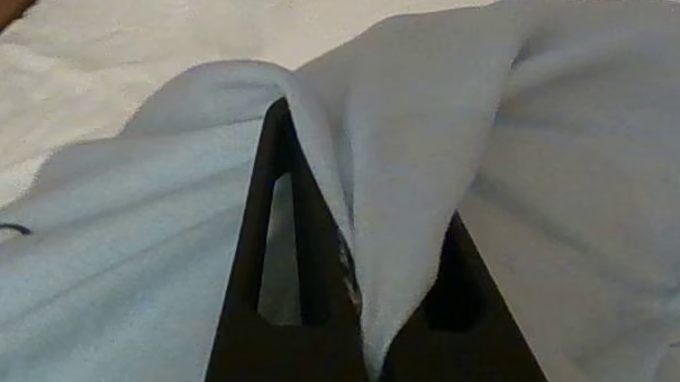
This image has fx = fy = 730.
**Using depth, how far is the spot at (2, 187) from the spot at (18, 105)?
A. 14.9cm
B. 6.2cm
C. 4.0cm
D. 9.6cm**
A

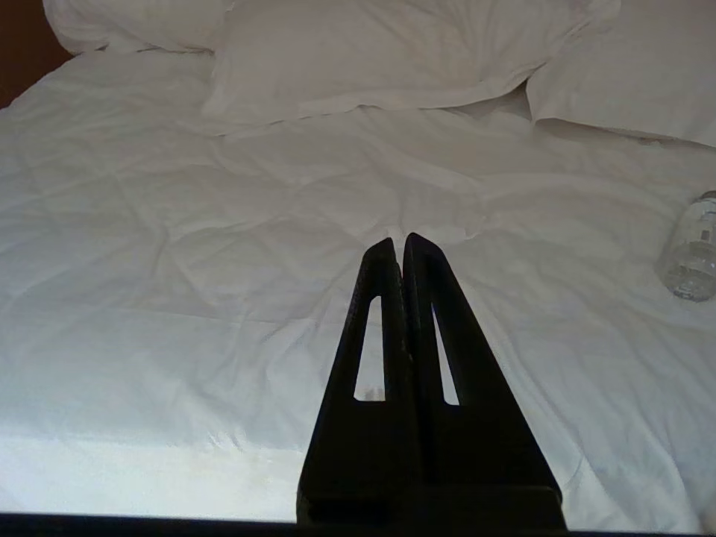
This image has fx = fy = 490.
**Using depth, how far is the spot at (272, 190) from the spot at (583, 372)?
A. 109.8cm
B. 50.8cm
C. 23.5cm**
B

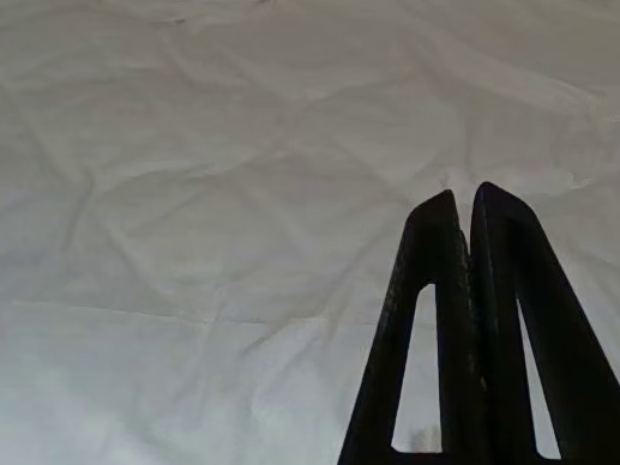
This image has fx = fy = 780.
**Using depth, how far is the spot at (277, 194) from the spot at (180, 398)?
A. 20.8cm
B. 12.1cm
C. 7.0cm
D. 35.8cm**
A

